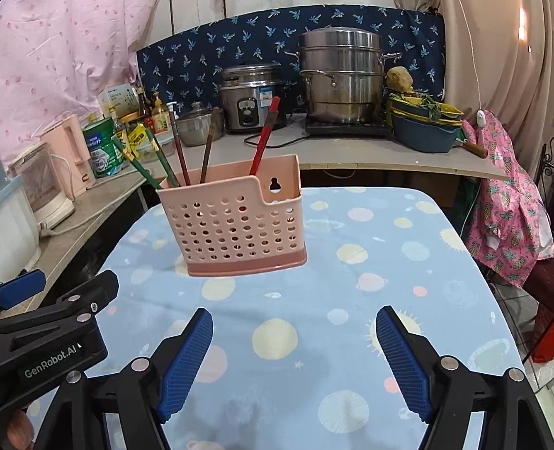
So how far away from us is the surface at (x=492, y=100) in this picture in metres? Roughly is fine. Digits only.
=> 0.74
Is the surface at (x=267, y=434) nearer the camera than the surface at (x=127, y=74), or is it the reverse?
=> surface at (x=267, y=434)
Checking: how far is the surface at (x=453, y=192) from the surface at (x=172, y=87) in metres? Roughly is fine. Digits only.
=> 1.32
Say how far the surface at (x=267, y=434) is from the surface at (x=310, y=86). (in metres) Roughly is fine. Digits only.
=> 0.86
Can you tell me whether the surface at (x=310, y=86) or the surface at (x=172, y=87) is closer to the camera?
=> surface at (x=310, y=86)
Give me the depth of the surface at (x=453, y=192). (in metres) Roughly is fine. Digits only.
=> 0.72
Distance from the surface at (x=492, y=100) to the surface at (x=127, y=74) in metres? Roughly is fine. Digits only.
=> 1.73
